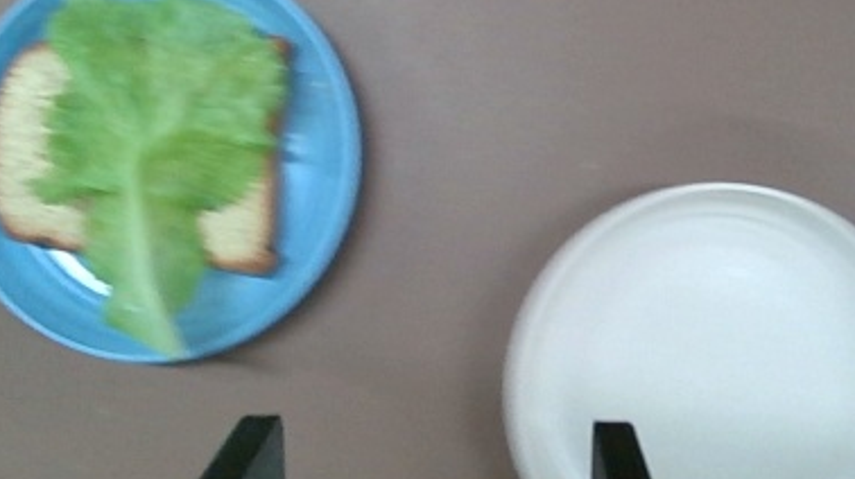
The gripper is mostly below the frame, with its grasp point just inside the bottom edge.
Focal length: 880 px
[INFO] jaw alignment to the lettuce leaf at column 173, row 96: left: 13.6 centimeters and up: 5.5 centimeters
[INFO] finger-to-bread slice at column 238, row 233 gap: 27.9 centimeters
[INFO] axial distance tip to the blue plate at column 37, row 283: 26.0 centimeters
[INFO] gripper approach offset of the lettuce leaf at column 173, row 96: 24.5 centimeters
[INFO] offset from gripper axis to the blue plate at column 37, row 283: left: 21.2 centimeters and down: 3.7 centimeters
